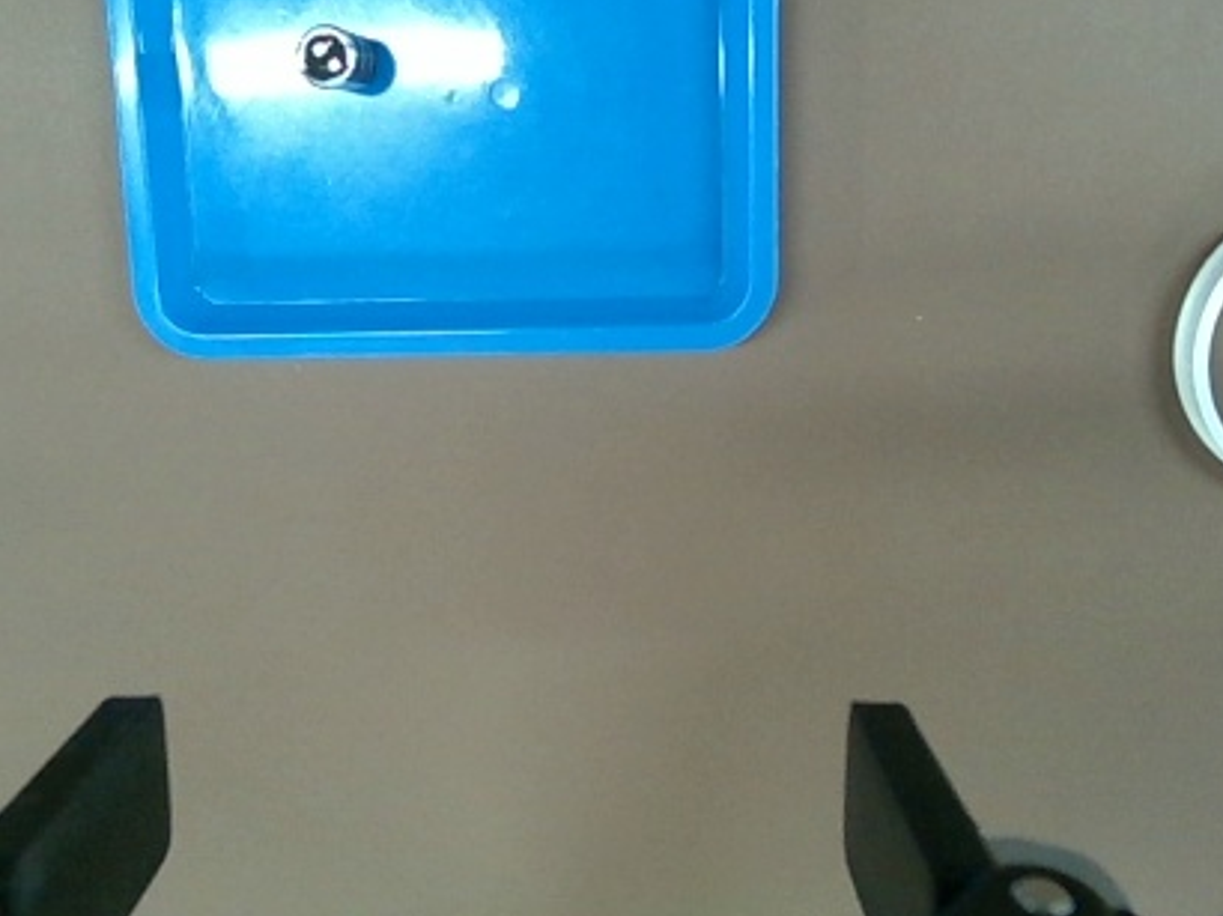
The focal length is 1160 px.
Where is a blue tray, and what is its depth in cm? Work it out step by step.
Pixel: (541, 174)
Endpoints: (117, 86), (773, 75)
Size in pixels = √((773 - 117)² + (86 - 75)²) = 656 px
True size ≈ 33.0 cm
Distance from the camera = focal length · true size / size in pixels = 1160 · 33.0 / 656 = 58.4 cm
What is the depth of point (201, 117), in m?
0.61
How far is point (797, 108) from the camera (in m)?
0.59
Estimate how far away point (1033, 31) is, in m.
0.58
